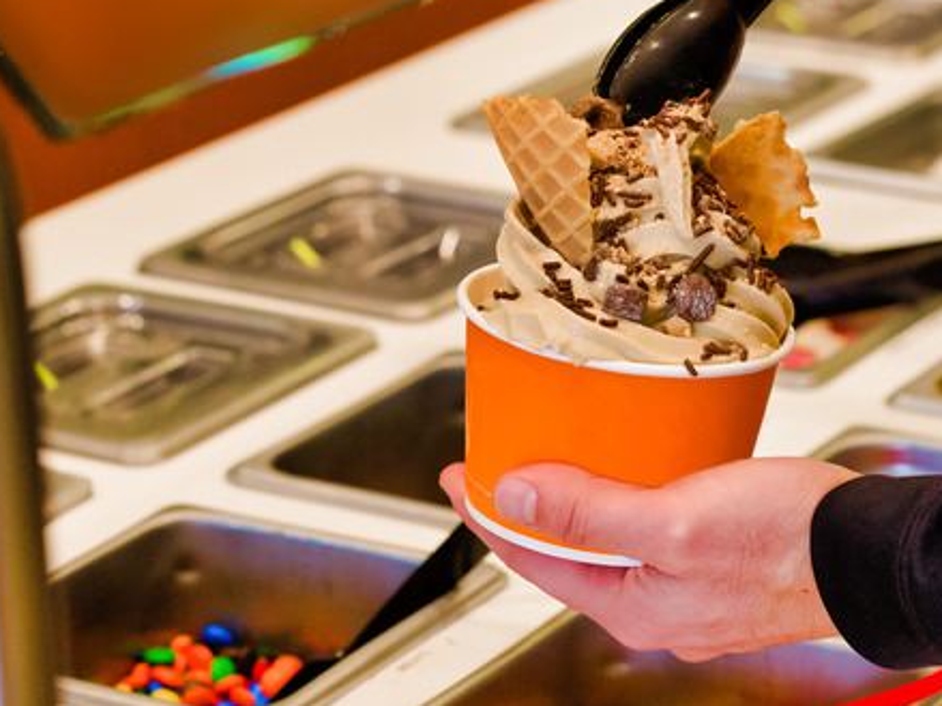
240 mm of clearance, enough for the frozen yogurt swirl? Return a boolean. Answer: true
